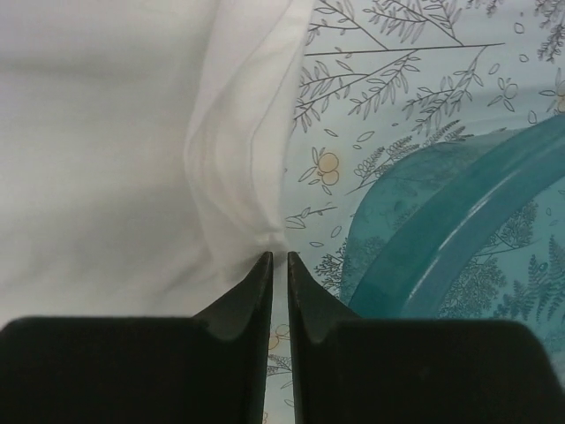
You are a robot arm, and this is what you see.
Find the depth of the point at (490,37).
16.4 centimetres.
Determine whether the point at (19,56) or the point at (175,259) is closer to the camera.
The point at (19,56).
which of the point at (216,139) and the point at (390,177) does the camera see from farther away
The point at (390,177).
is the point at (217,155) further away than 32 centimetres from cam
No.
What distance is there between the point at (390,177) and the point at (19,56)?
16.0 centimetres.
How far into the scene is the point at (94,270), counting from the camera?
15.2 centimetres.
Distance between the point at (216,139) and the point at (175,259) please
5.9 centimetres.
Between the point at (94,270) and the point at (490,37), how far is it?
21.2 centimetres.
